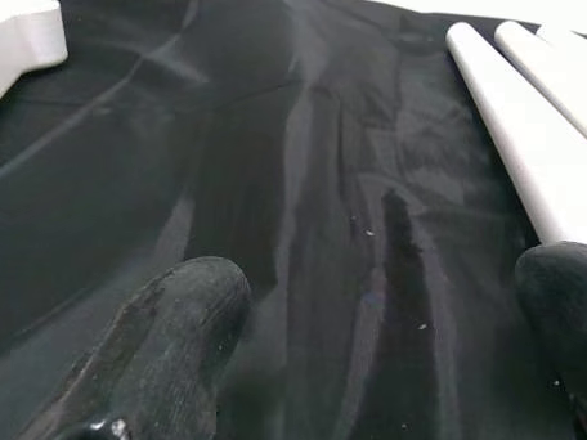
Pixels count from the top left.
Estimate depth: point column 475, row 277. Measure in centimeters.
16 cm

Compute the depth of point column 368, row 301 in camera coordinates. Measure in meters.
0.15 m

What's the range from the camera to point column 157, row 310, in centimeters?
7 cm

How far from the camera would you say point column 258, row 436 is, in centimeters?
12 cm

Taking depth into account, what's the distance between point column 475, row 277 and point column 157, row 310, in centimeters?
12 cm

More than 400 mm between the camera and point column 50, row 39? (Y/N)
N

